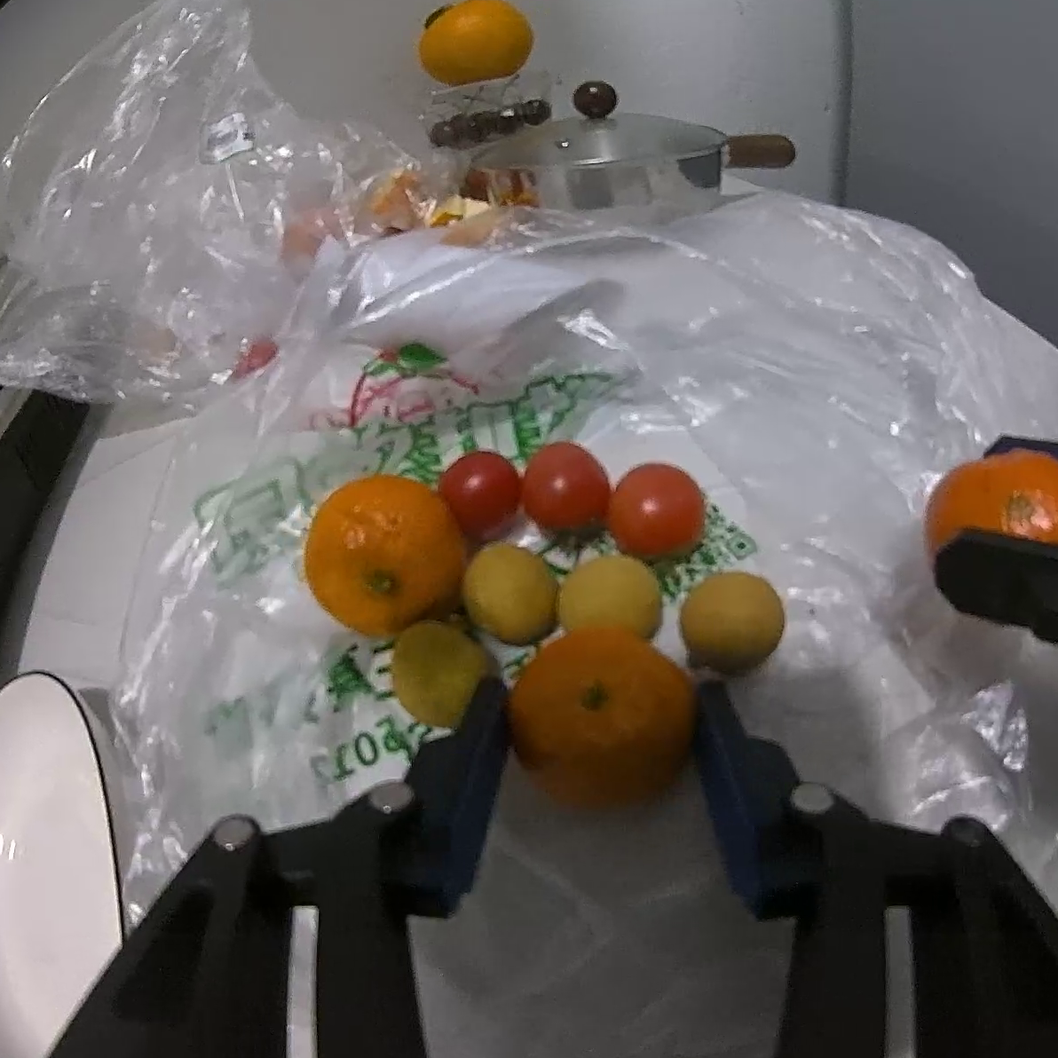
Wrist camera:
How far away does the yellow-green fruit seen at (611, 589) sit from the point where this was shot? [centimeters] About 13.2 centimeters
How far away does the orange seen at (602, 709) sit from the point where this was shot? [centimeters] About 9.9 centimeters
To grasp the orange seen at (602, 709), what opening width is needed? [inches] About 1.5 inches
